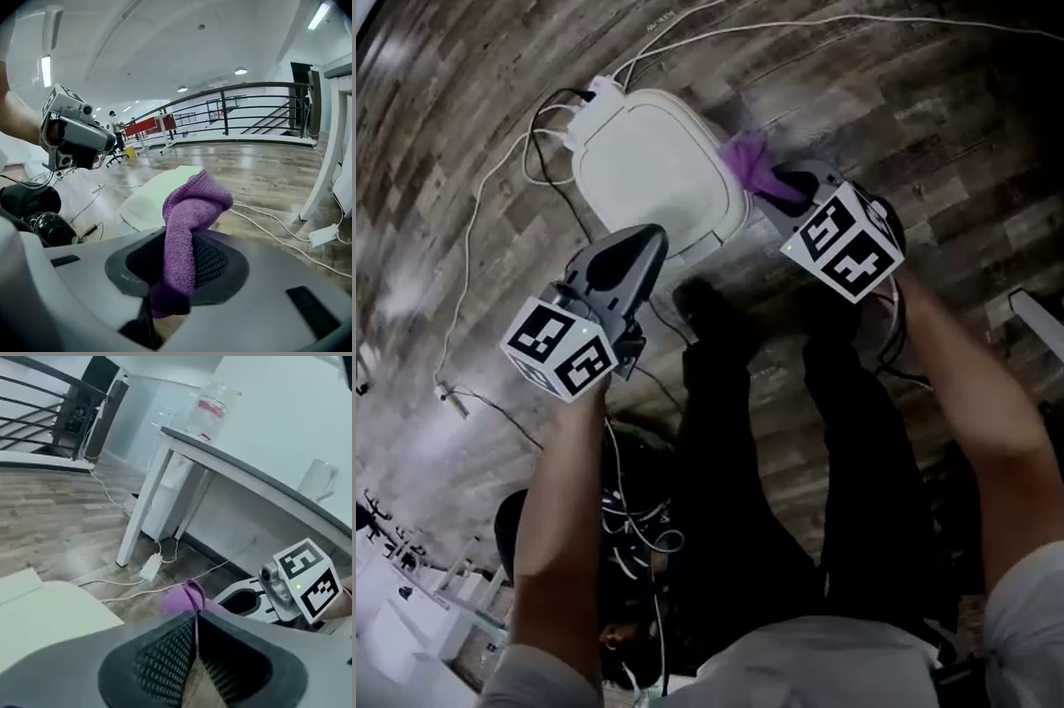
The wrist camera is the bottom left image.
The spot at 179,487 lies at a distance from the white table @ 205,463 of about 553 mm.
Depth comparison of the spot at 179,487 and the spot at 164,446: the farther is the spot at 179,487.
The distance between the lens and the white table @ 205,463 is 611 mm.
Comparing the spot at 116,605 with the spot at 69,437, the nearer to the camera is the spot at 116,605.
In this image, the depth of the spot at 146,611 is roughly 738 mm.
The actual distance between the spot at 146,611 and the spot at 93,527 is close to 699 mm.
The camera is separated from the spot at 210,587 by 1104 mm.
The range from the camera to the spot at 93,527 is 1126 mm.
